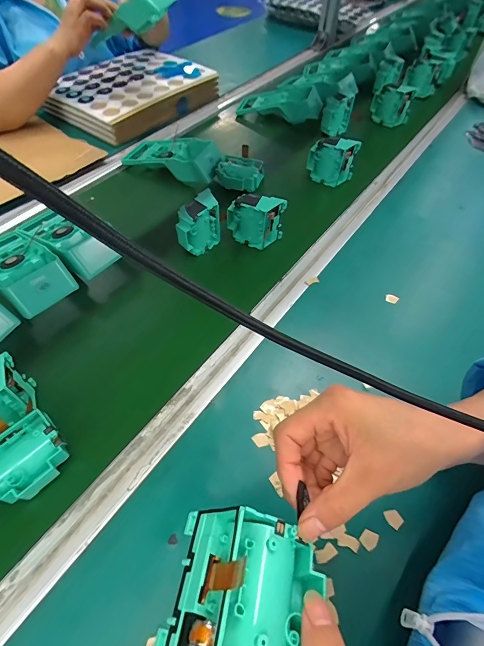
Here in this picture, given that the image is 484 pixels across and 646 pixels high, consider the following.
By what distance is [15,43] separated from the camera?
0.764 meters

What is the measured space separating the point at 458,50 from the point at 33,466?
52.36 inches

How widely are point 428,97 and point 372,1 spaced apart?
2.198 ft

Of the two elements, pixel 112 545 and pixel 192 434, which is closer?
pixel 112 545

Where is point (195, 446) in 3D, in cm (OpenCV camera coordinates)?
(-5.0, 13.2, 38.8)

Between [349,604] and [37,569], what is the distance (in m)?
0.275

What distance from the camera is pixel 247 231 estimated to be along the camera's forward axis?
1.846ft

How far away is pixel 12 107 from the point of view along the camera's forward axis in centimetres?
73.4

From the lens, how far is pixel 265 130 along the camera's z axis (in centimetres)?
77.9

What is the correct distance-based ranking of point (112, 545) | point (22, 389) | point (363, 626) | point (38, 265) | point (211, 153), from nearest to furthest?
1. point (363, 626)
2. point (112, 545)
3. point (22, 389)
4. point (38, 265)
5. point (211, 153)

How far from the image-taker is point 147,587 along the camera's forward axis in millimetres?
327

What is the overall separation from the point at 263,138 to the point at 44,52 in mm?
444

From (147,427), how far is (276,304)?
23.7 centimetres

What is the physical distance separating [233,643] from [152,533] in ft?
0.640

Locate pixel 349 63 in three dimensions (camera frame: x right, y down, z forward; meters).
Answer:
(0.278, -0.670, 0.934)

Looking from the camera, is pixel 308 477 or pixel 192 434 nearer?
pixel 308 477

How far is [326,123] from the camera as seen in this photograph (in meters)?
0.760

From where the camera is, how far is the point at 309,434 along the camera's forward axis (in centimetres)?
22.8

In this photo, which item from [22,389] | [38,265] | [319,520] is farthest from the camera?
[38,265]

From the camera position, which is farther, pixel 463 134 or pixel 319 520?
pixel 463 134

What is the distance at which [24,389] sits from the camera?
394 mm

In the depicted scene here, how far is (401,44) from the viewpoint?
3.423ft

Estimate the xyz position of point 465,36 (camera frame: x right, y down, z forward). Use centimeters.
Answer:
(57.8, -74.1, 93.5)
